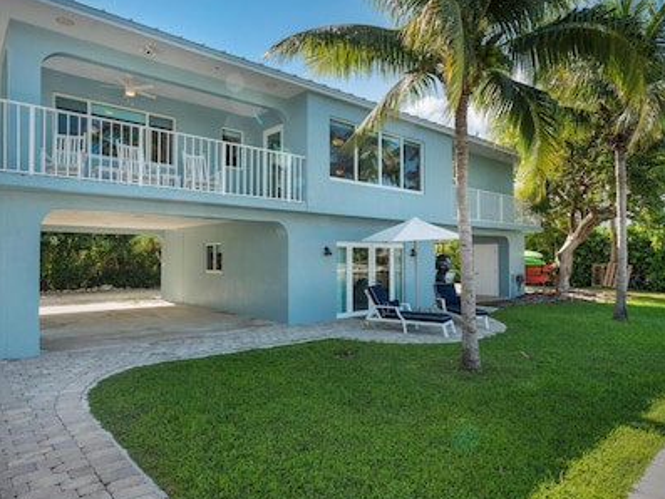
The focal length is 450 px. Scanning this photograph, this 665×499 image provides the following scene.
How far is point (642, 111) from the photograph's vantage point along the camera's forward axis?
35.8 ft

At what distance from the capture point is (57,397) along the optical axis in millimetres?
6274

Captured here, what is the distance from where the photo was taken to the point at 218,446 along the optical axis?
4.54 m

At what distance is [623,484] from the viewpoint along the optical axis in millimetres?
3703

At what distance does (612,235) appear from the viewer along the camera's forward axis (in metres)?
21.1

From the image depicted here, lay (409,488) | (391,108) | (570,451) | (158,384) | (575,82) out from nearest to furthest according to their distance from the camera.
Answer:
(409,488) → (570,451) → (158,384) → (391,108) → (575,82)

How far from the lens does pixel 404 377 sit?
279 inches

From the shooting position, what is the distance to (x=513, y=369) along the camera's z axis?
753 centimetres

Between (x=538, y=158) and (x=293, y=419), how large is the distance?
6.69 meters

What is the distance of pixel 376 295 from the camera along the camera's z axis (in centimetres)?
1225

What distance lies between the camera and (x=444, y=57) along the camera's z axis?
7.39m

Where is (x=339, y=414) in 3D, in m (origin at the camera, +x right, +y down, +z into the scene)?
(0.09, 2.02, 5.47)

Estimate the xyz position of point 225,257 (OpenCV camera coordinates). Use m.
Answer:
(-3.45, 0.27, 14.81)

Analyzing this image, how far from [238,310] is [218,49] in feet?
24.7

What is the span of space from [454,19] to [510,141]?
162 inches

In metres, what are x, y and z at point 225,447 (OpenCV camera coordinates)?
(-1.07, 1.99, 4.52)

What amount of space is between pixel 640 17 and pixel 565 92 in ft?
9.01

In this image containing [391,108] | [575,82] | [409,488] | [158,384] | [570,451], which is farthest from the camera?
[575,82]

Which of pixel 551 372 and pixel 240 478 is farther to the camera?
pixel 551 372

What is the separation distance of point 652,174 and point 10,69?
19.1 m

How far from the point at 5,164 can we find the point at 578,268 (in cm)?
2588

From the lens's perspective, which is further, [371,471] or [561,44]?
[561,44]
